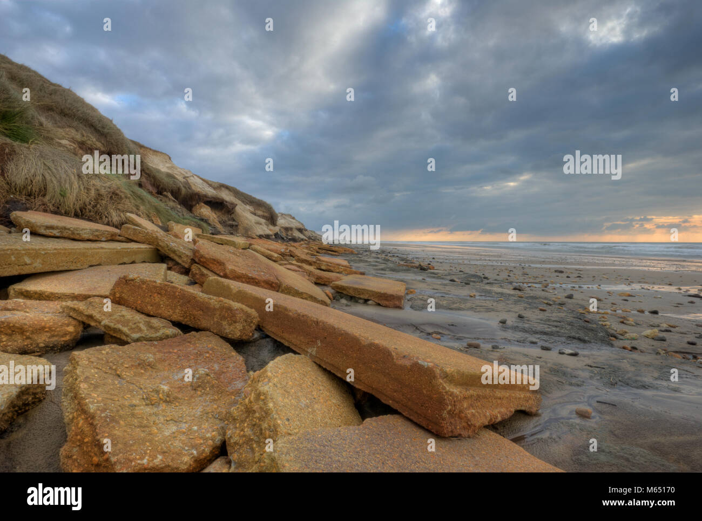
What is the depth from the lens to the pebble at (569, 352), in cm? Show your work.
Edge pixels: (558, 350), (578, 354)
Real size across the line of sight ≈ 21.2 cm
Apparent size = √((578 − 558)² + (354 − 350)²) = 20 px
Focal length ≈ 310 px
Depth = focal length × real size ÷ apparent size = 310 × 21.2 ÷ 20 = 328.6 cm
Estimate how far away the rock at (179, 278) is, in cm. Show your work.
Edge pixels: (166, 275), (195, 283)
Real size across the line of sight ≈ 32.5 cm
Apparent size = √((195 − 166)² + (283 − 275)²) = 30 px
Depth = focal length × real size ÷ apparent size = 310 × 32.5 ÷ 30 = 335.8 cm
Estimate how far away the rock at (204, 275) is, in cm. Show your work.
Edge pixels: (193, 263), (216, 276)
Real size across the line of sight ≈ 28.2 cm
Apparent size = √((216 − 193)² + (276 − 263)²) = 26 px
Depth = focal length × real size ÷ apparent size = 310 × 28.2 ÷ 26 = 336.2 cm
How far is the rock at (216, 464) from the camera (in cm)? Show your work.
Edge pixels: (201, 470), (230, 470)
Real size across the line of sight ≈ 12.2 cm
Apparent size = 230 − 201 = 29 px
Depth = focal length × real size ÷ apparent size = 310 × 12.2 ÷ 29 = 130.4 cm
